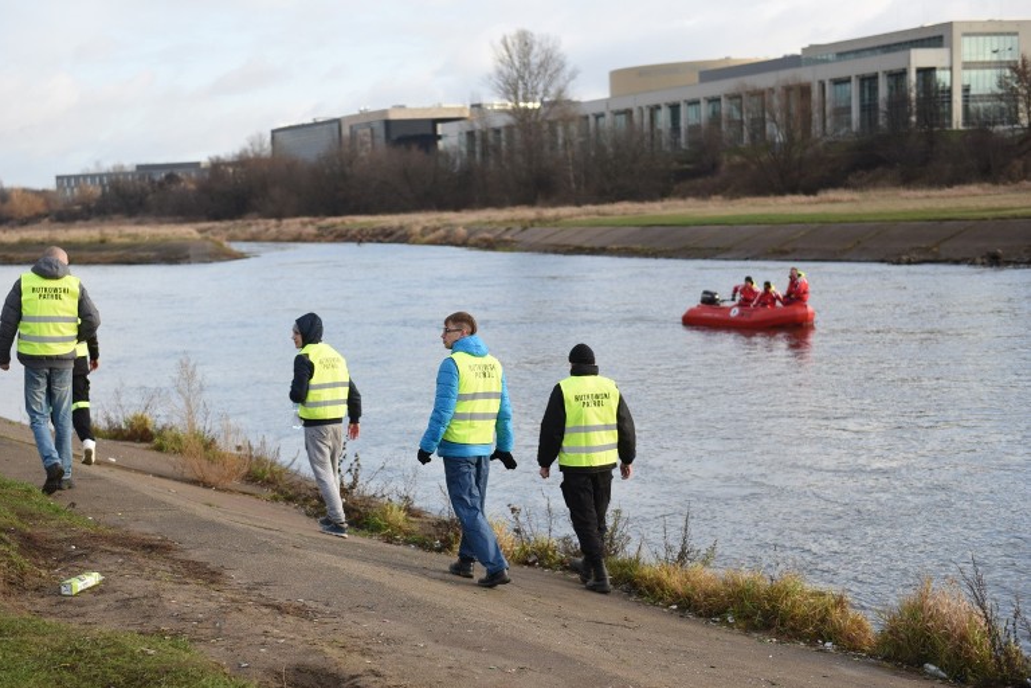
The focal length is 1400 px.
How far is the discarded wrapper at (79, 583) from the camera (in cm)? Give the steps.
Edge pixels: (60, 593), (102, 576)
True span ≈ 28.2 cm
Apparent span = √((102 - 60)² + (593 - 576)²) = 45 px
Distance = focal length × true span / apparent span = 1400 × 28.2 / 45 = 877.3 cm
